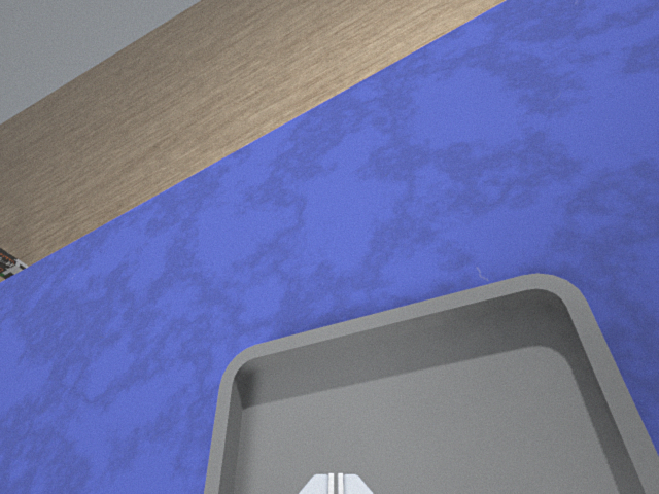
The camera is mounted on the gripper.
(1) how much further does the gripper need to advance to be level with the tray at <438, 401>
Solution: 48mm
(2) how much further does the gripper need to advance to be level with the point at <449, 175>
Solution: 122mm
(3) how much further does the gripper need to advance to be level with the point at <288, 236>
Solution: 142mm
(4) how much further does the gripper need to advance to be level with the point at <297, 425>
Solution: 63mm
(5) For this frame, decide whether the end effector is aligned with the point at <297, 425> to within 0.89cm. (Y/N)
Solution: N
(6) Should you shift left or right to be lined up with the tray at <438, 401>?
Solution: right
